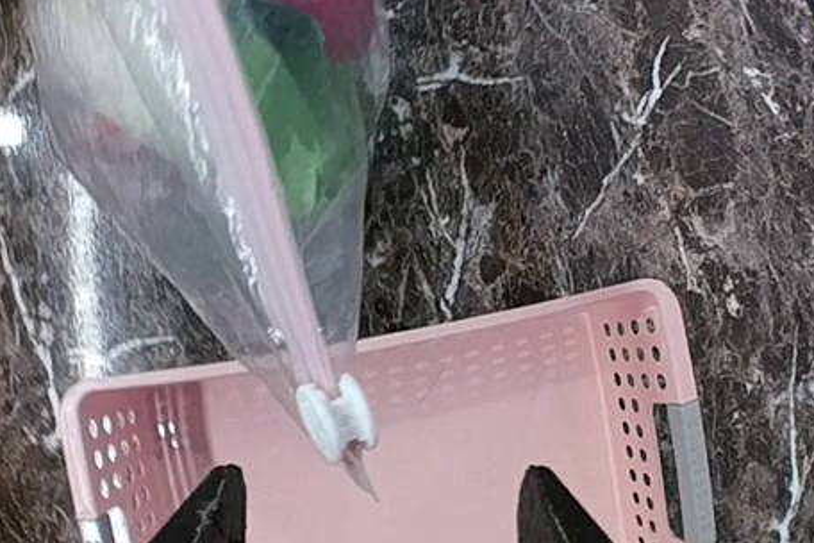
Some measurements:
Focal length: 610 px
Check whether the end effector's approach axis comes within 0.03m of the pale pink zipper strip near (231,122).
A: No
B: Yes
A
Can you confirm the jaws are lined up with the zip-top bag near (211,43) to within 0.03m?
A: Yes
B: No
B
The pale pink zipper strip is how far from the camera?
A: 0.109m
B: 0.059m
A
How far forward until the jaws are level with the zip-top bag?
A: 0.026m
B: 0.046m
C: 0.014m
B
